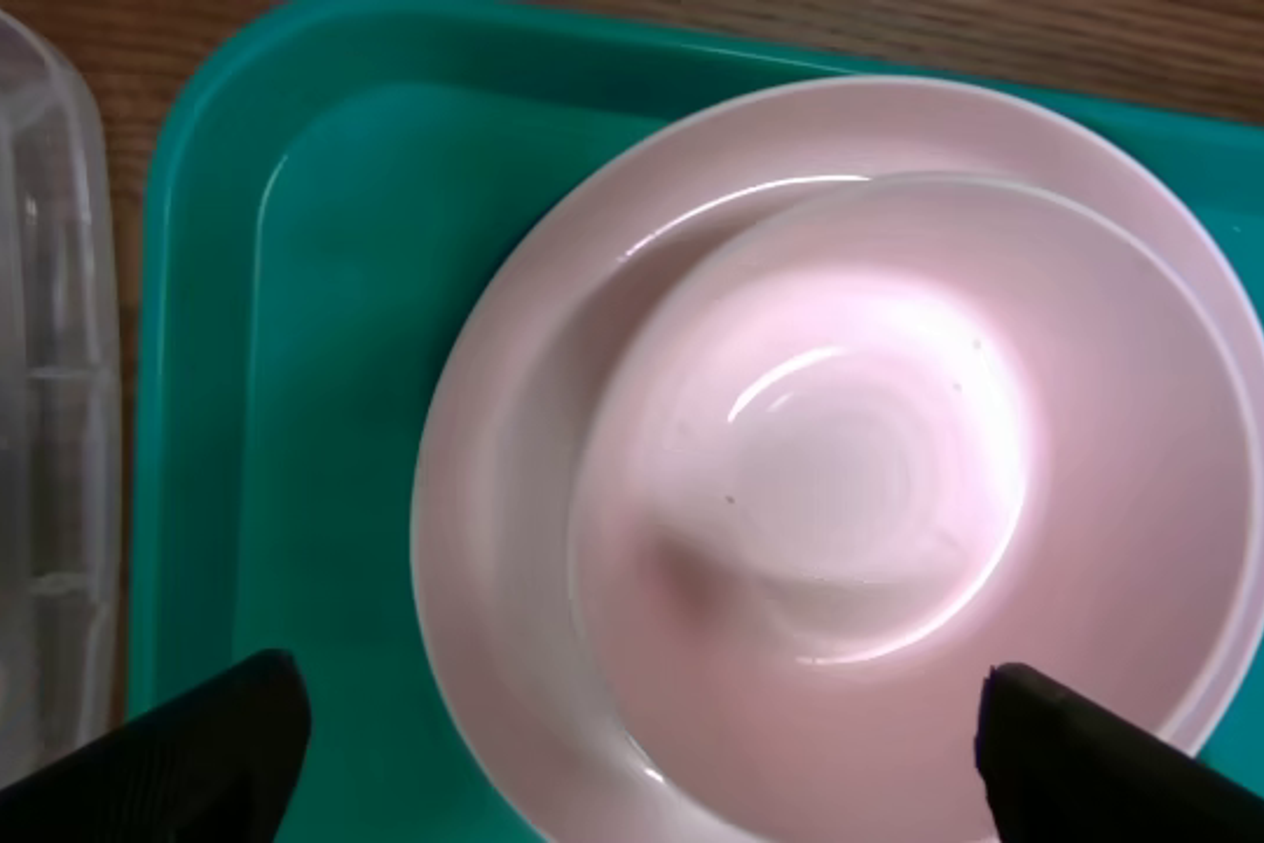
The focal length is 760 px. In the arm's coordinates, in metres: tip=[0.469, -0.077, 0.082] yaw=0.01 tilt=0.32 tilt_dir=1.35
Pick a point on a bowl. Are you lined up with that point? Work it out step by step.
Bowl: at (921, 483)
Spot straight below the gripper: (615, 531)
Offset right in the image ~ 0.071 m
Offset up in the image ~ 0.009 m
Image right, in the arm's axes = (cos(yaw), sin(yaw)) = (cos(0.01), sin(0.01)) = (1.000, 0.010)
Image up, in the arm's axes = (-sin(yaw), cos(yaw)) = (-0.010, 1.000)
Move = offset right * image right + offset up * image up = 0.071 * (1.000, 0.010) + 0.009 * (-0.010, 1.000) = (0.071, 0.010) m
New position = tip + move = (0.469, -0.077) + (0.071, 0.010) = (0.540, -0.067) m
Length of the move = sqrt(0.071**2 + 0.010**2) = 0.072 m
Lined up (within 0.02 m)? 0.072 >= 0.02, so no
